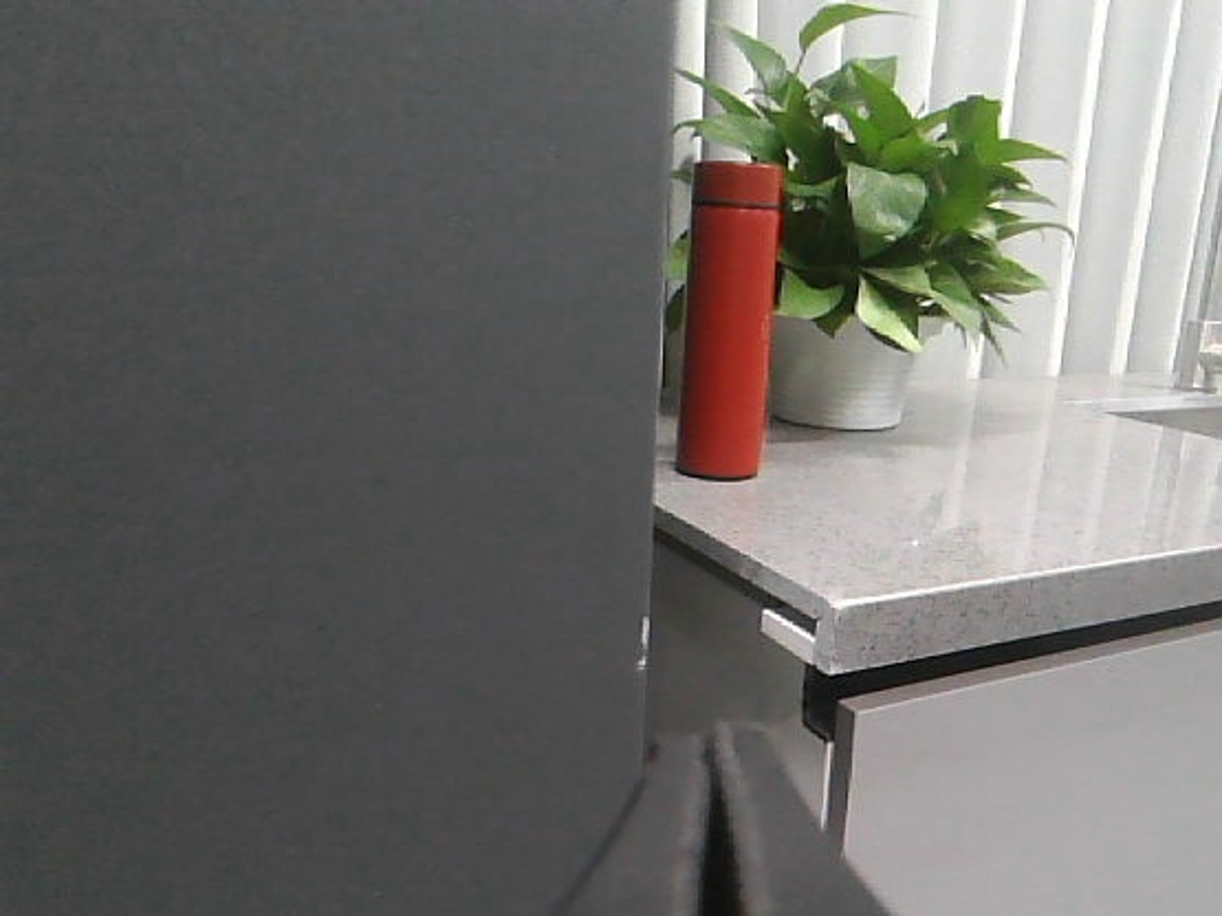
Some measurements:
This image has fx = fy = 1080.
The depth at the red flask is 858 mm.
The estimated depth of the potted plant from the camera is 969 mm.
The breadth of the red flask is about 69 mm.
The object referred to as the red flask is roughly 252 mm long.
